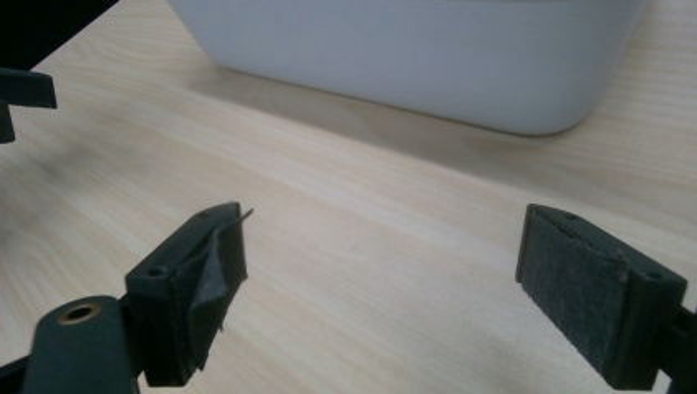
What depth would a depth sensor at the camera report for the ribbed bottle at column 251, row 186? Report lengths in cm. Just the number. Not in frame.
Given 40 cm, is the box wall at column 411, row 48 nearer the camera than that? Yes.
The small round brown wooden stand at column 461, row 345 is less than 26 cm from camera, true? Not found.
